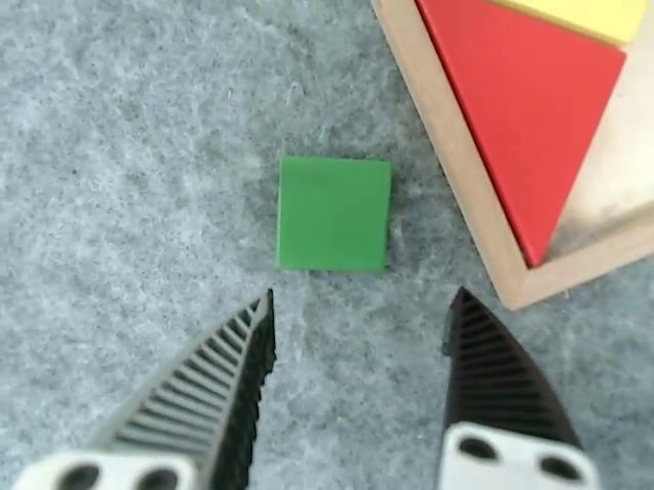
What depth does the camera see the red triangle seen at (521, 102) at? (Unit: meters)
Close to 0.130 m.

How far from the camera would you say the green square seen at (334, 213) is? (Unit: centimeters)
Looks like 13.5 cm.

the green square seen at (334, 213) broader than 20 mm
Yes.

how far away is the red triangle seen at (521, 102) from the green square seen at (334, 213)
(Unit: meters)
Approximately 0.061 m.

